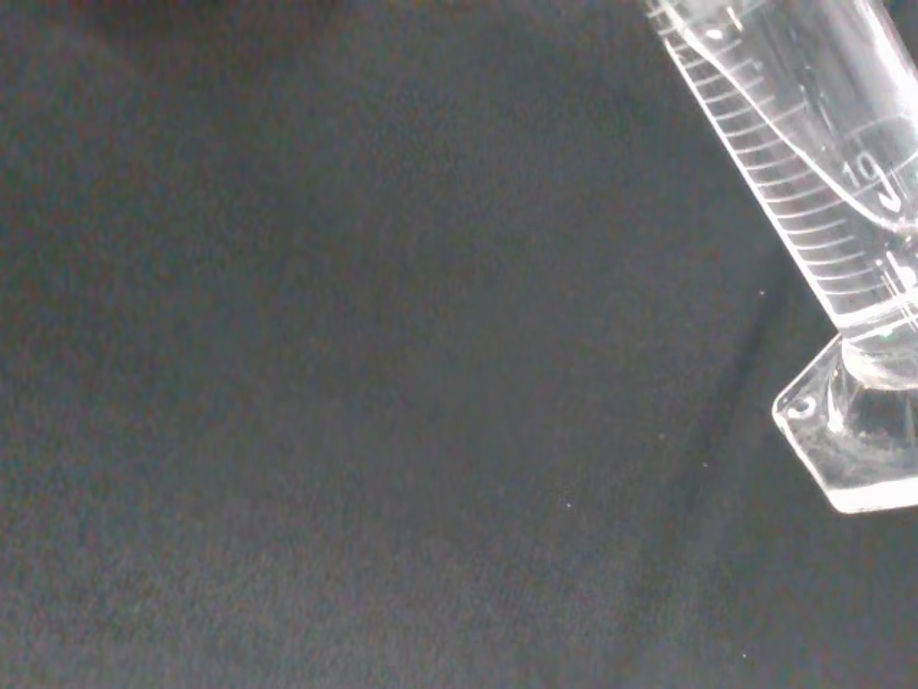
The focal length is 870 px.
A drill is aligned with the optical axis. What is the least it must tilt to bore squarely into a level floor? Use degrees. Approximately 15 deg.
